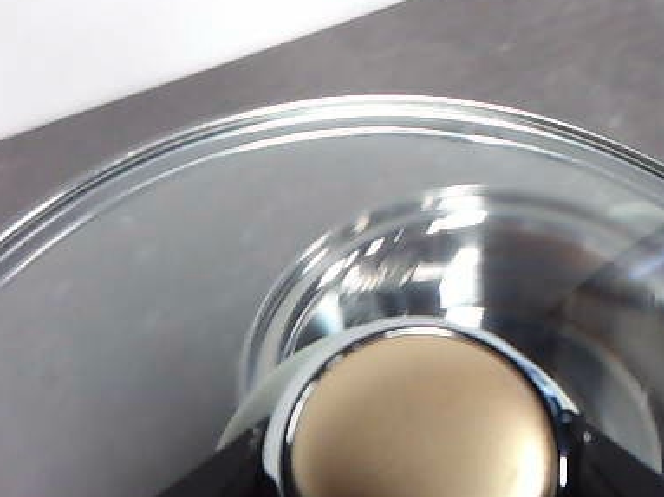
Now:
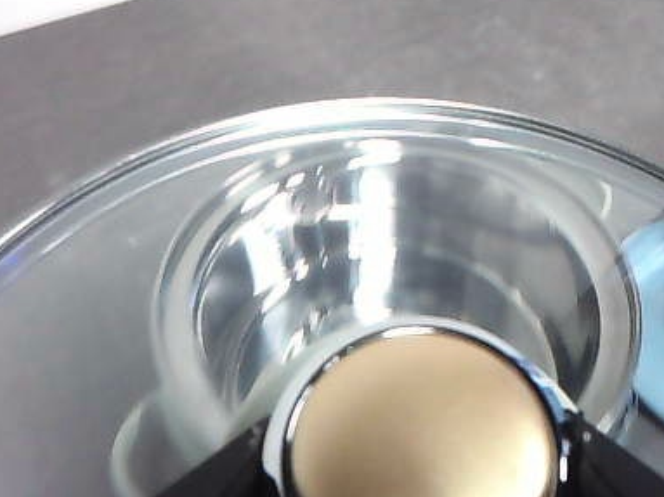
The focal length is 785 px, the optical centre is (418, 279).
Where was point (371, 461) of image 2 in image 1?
moved
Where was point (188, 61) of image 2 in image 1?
hidden
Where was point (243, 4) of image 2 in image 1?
[313, 68]
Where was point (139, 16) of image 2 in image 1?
[213, 86]
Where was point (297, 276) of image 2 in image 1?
hidden
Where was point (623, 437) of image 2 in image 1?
out of view
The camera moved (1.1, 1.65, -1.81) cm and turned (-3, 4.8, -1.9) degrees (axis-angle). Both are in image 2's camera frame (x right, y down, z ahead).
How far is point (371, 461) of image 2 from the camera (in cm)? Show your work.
Same point in image 1: it moved, so can't triangulate
Depth ≈ 10.3 cm
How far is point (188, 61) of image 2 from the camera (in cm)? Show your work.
Same point in image 1: hidden, so can't triangulate
Depth ≈ 71.6 cm
